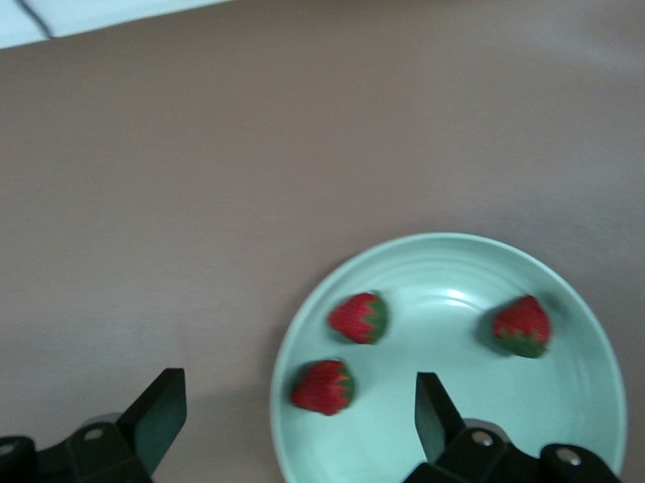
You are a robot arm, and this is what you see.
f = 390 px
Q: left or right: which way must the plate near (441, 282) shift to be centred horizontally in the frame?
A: left
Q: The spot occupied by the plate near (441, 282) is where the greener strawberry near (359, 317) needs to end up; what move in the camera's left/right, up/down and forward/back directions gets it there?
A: 5.4 centimeters right, 1.8 centimeters up, 2.5 centimeters forward
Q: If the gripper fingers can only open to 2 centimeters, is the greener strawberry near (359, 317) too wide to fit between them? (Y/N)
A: Y
